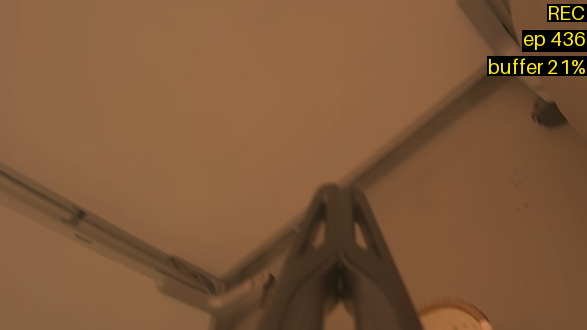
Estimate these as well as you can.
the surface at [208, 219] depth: 103 centimetres
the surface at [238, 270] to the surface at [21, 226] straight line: 52 centimetres
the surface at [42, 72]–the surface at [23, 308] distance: 45 centimetres
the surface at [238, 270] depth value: 113 centimetres
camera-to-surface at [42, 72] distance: 82 centimetres
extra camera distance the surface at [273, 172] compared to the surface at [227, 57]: 15 centimetres
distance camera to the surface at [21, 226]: 86 centimetres
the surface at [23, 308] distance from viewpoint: 77 centimetres
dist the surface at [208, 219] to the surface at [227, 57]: 43 centimetres
